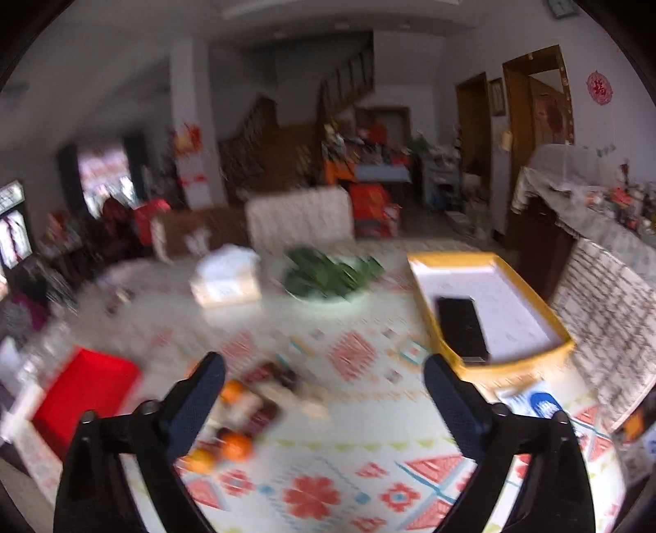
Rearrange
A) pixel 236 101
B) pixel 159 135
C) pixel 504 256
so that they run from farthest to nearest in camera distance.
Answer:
pixel 159 135 → pixel 236 101 → pixel 504 256

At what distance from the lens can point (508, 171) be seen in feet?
6.547

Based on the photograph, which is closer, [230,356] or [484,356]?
[484,356]

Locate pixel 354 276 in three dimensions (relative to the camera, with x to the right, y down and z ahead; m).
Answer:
(0.055, -0.012, 0.463)

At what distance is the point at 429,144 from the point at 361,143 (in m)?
2.093

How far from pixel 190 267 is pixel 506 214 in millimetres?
2994

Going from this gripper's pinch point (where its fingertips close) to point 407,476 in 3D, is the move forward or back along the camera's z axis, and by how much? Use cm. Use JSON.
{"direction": "forward", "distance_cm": 6.0}

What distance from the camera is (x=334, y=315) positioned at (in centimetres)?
44.6

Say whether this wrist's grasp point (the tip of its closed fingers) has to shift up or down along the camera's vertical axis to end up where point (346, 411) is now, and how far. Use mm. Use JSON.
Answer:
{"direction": "down", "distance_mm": 118}

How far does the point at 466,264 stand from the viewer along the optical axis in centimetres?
51.2

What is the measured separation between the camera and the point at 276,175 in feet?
11.857

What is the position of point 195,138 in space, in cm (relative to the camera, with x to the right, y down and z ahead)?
(-138.6, -155.5, 213.0)

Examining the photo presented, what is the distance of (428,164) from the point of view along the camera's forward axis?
3385mm

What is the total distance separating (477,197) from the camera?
2.854 meters

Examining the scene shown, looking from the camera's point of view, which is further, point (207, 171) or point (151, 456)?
point (207, 171)

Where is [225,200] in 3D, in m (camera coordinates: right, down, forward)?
(-1.203, -1.010, 2.791)

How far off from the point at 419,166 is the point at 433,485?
4302 mm

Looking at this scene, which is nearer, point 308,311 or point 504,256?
point 308,311

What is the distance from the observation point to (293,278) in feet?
1.644

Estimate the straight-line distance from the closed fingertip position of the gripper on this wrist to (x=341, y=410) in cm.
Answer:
19.0

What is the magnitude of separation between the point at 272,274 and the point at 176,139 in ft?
8.782

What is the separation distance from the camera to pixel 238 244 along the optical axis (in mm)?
1016

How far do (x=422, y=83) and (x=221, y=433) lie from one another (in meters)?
5.306

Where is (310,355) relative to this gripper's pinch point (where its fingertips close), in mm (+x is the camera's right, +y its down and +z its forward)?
(-22, 72, 237)

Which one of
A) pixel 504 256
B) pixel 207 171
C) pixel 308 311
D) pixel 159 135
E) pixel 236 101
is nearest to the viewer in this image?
pixel 308 311

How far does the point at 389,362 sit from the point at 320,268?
22.5 cm

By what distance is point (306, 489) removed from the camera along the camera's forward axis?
0.191 metres
